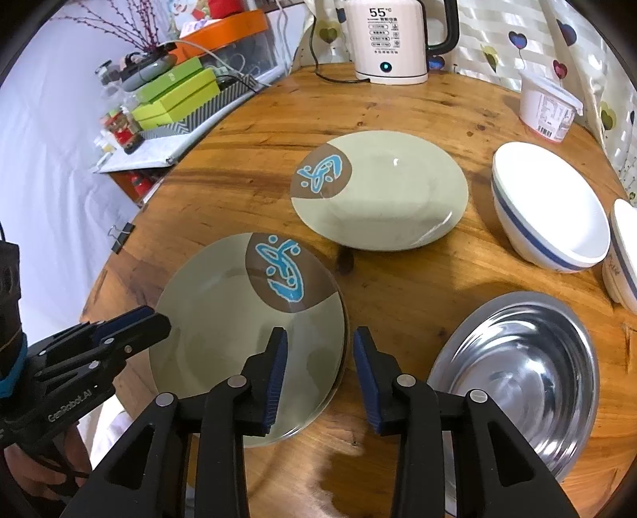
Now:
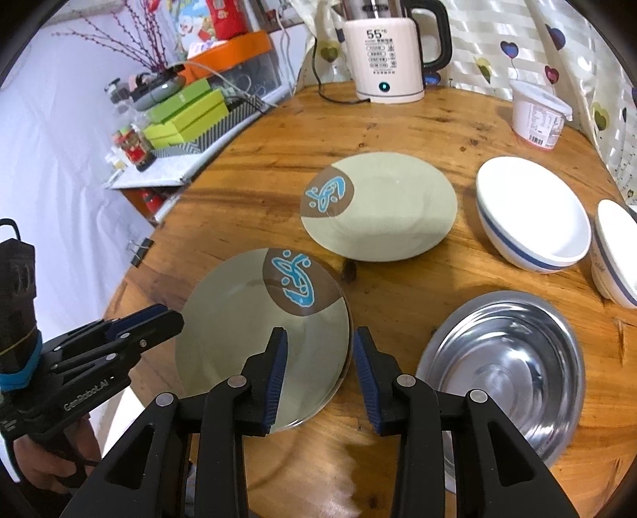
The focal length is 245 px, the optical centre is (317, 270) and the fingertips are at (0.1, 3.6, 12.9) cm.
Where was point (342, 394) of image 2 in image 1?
[335, 405]
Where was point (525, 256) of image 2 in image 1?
[545, 252]
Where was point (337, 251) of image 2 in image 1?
[331, 237]
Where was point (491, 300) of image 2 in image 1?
[508, 301]
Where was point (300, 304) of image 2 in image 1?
[287, 298]
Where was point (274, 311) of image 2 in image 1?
[258, 306]
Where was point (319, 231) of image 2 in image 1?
[311, 214]
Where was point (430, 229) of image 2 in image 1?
[438, 216]
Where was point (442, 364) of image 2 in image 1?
[452, 372]
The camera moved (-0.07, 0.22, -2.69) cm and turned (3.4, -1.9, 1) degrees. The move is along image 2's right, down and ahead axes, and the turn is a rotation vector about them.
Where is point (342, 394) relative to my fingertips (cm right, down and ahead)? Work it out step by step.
Match in image 1: (335, 405)
Lens distortion: significant, but it mostly cancels in the depth
With the camera's turn undone = (335, 405) rotated by (-3.4, 1.9, -1) degrees = (347, 425)
Disparity in y = 425 − 394 = 31 px
Pixels from centre = 425 − 270 = 155 px
Depth = (focal length × move down − pixels from centre × move ahead) ÷ disparity = (245 × 0.22 − 155 × (-2.69)) ÷ 31 = (53.9 − (-416.95)) ÷ 31 = 470.85 ÷ 31 = 15.2 cm
Right of the camera ≈ 1.7 cm
Down from the camera ≈ 8.5 cm
Offset = (right, down, depth) − fingertips = (1.7, 8.5, 15.2) − (0.1, 3.6, 12.9) = (1.6, 4.9, 2.3) cm
Between the fingers? no
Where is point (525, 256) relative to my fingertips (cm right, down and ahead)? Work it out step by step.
Match in image 1: (545, 252)
Lens distortion: too large to triangulate
Depth by eye ≈ 11.9 cm
Right of the camera ≈ 13.7 cm
Down from the camera ≈ -0.9 cm
Offset = (right, down, depth) − fingertips = (13.7, -0.9, 11.9) − (0.1, 3.6, 12.9) = (13.6, -4.5, -1.0) cm
Between the fingers? no
